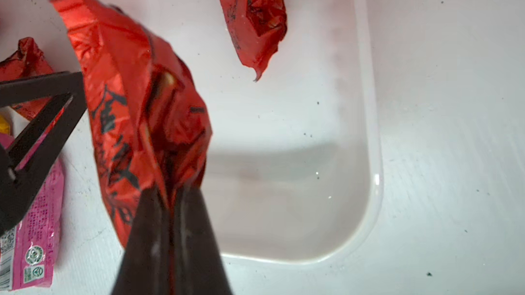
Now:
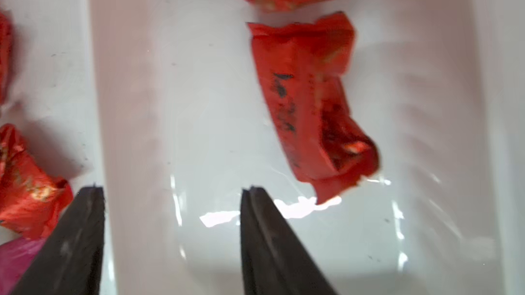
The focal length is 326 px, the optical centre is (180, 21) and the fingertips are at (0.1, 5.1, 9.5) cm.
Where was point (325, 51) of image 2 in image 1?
out of view
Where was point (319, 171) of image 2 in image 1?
[251, 46]
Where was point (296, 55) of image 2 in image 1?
out of view
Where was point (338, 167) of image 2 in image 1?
[259, 34]
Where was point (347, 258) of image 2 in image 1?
[285, 135]
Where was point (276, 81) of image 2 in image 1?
out of view
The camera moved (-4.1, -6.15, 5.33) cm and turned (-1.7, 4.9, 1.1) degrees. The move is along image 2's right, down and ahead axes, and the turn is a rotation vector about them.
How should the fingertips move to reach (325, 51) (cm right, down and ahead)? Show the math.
Same point in image 1: out of view, so can't triangulate
Depth ≈ 16.8 cm
Right of the camera = (x − centre x) × depth ÷ focal length = (325 − 180) × 16.8 ÷ 326 = 7.5 cm
Down from the camera = (y − centre y) × depth ÷ focal length = (51 − 21) × 16.8 ÷ 326 = 1.5 cm
From the fingertips = (right, down, depth) − fingertips = (7.5, 1.5, 16.8) − (0.1, 5.1, 9.5) = (7.4, -3.6, 7.3) cm
If I closed now, would that point be between the fingertips? no
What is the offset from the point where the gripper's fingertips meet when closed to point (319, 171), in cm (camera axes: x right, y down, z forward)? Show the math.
Same point in image 1: (251, 46)
Lens distortion: small
Corrected for the turn = (251, 46) rotated by (1.7, -4.9, -1.1) degrees = (223, 35)
Disparity in y = 35 − 171 = -136 px
Pixels from centre = 35 − 21 = 14 px
Depth = (focal length × move down − pixels from centre × move ahead) ÷ disparity = (326 × (-6.15) − 14 × 5.33) ÷ (-136) = (-2004.9 − 74.62) ÷ (-136) = -2079.52 ÷ (-136) = 15.3 cm
Right of the camera ≈ 6.5 cm
Down from the camera ≈ 6.5 cm
From the fingertips = (right, down, depth) − fingertips = (6.5, 6.5, 15.3) − (0.1, 5.1, 9.5) = (6.4, 1.4, 5.8) cm
If I closed now, would that point be between the fingertips? no
